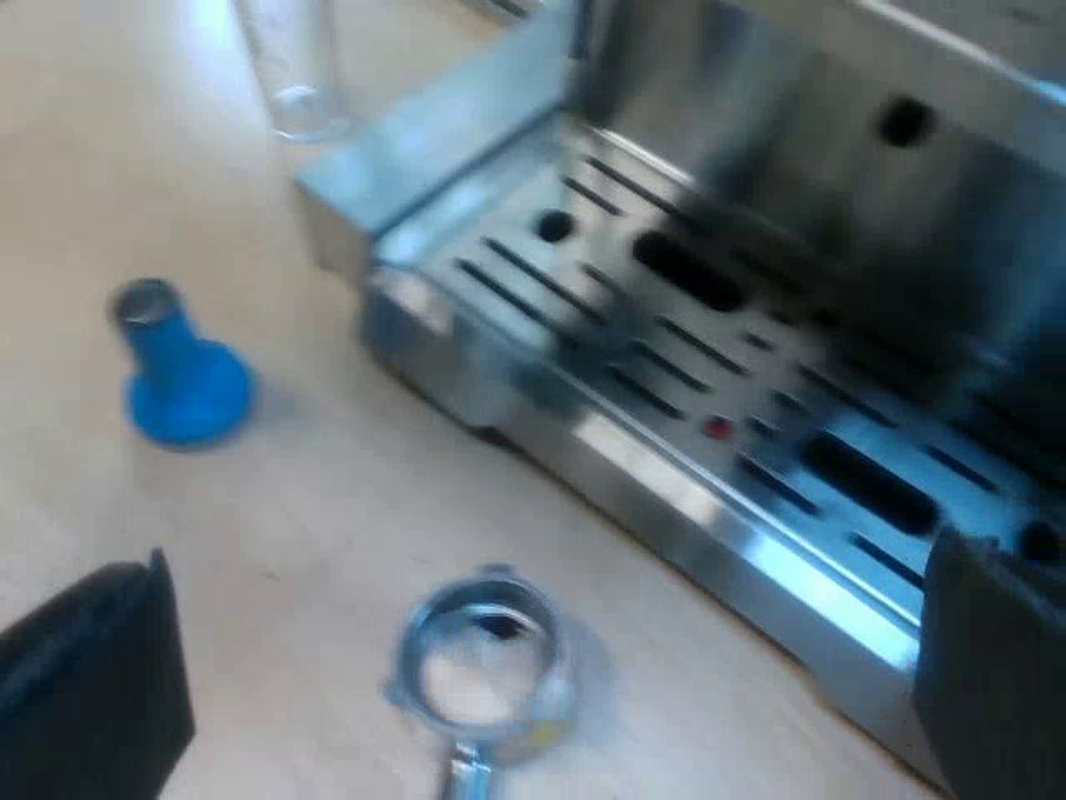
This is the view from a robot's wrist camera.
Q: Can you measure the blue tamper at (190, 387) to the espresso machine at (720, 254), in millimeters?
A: 222 millimeters
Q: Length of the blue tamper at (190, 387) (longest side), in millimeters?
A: 70 millimeters
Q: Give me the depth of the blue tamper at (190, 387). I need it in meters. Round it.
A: 0.41 meters
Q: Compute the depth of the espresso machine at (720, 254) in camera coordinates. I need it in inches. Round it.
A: 16 inches
